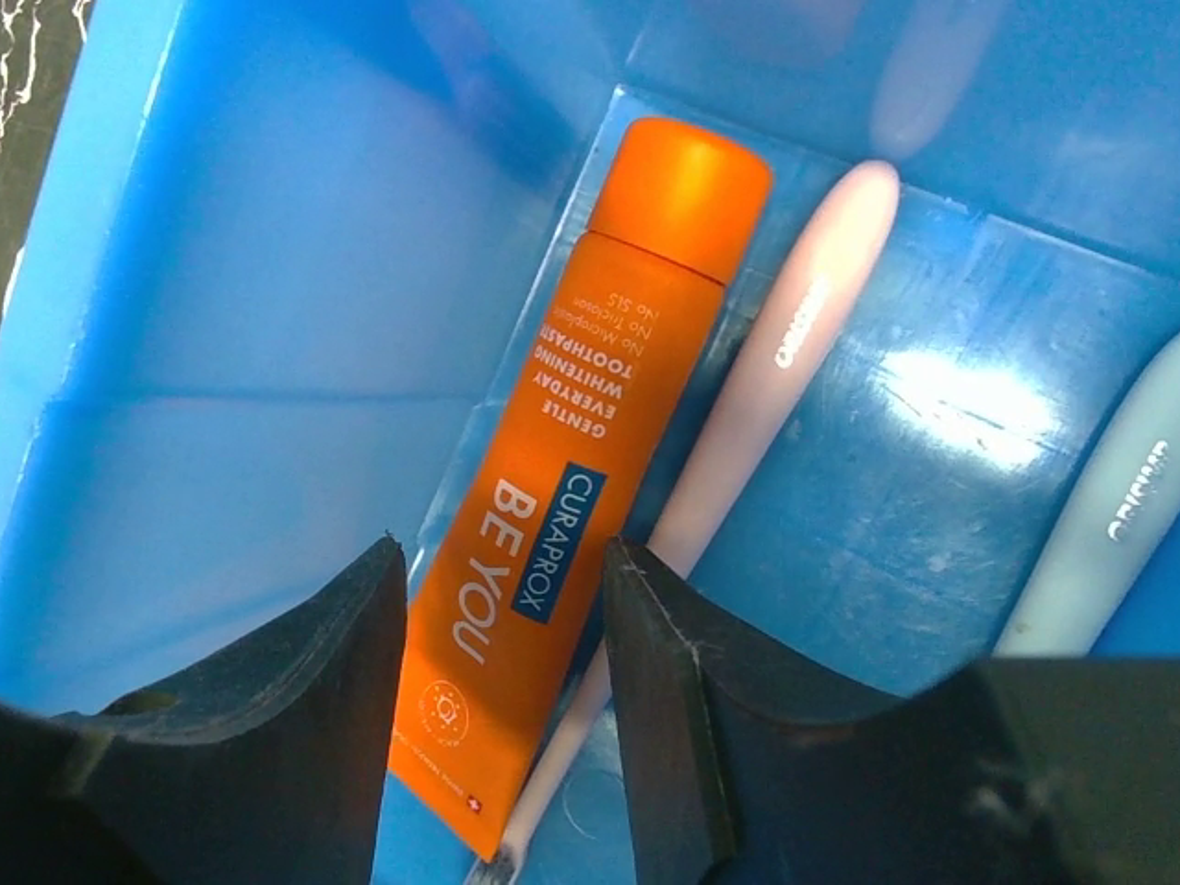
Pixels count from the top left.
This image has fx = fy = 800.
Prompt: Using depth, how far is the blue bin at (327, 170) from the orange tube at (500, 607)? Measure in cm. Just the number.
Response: 8.9

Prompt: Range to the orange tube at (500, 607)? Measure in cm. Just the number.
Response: 15.6

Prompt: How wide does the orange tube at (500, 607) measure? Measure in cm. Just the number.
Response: 2.9

